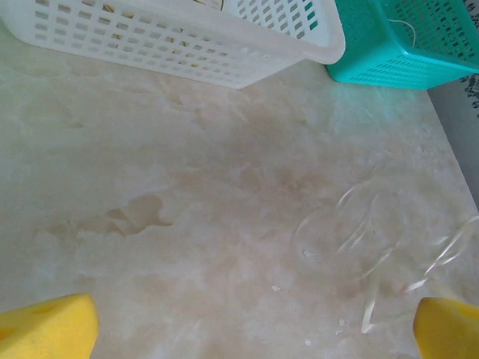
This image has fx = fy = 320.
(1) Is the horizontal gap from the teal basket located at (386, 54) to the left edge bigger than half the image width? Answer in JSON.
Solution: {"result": "yes"}
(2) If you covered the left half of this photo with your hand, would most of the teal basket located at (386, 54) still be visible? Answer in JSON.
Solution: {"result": "yes"}
